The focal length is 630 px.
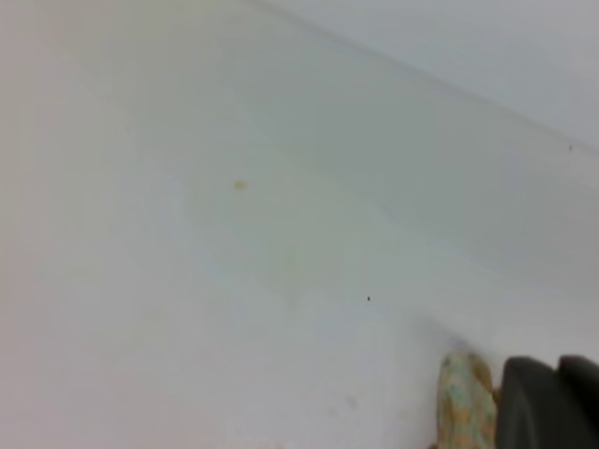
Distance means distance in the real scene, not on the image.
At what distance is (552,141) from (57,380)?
0.448m

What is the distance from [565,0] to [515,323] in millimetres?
240

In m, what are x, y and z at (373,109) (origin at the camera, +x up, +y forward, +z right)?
(0.104, 0.579, 0.067)

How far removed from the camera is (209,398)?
416 millimetres

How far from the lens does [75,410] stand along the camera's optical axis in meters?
0.404

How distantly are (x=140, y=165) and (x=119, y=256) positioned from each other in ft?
0.276

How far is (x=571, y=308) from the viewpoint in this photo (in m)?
0.476

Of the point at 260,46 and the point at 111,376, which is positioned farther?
the point at 260,46

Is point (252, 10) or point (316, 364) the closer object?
point (316, 364)

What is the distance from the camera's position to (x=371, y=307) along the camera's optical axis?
468 millimetres

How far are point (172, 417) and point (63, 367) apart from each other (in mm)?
80

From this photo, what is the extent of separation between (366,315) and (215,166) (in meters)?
0.170

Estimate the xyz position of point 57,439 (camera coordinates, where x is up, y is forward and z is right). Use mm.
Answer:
(-134, 394, -151)

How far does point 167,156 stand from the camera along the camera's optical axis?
51.3 cm

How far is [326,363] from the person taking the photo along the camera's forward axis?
0.440m

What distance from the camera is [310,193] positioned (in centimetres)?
51.0

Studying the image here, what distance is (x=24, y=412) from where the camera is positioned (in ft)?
1.311

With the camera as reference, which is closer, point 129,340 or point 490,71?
point 129,340

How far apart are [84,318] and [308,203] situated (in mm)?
188

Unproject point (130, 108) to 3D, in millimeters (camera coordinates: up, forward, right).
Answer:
(97, 536, -142)

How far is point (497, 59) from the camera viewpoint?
0.549 meters
